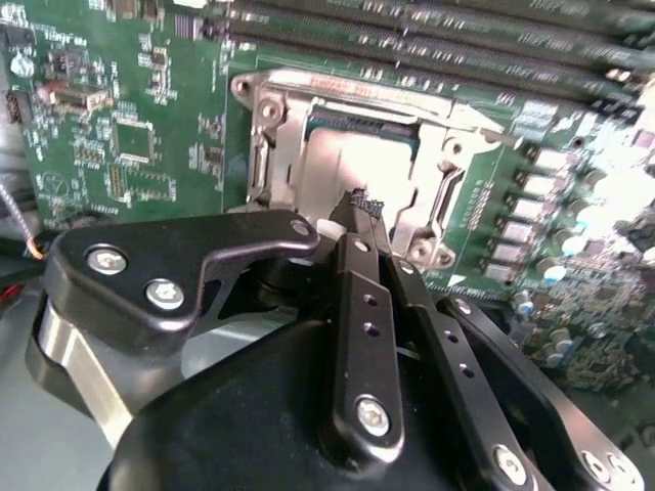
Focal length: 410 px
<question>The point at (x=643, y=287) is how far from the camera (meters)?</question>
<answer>0.177</answer>
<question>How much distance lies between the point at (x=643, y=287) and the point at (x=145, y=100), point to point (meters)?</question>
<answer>0.225</answer>
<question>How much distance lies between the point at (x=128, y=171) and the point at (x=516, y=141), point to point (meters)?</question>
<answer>0.159</answer>
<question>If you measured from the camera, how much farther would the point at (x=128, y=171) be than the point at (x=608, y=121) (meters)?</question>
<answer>0.032</answer>
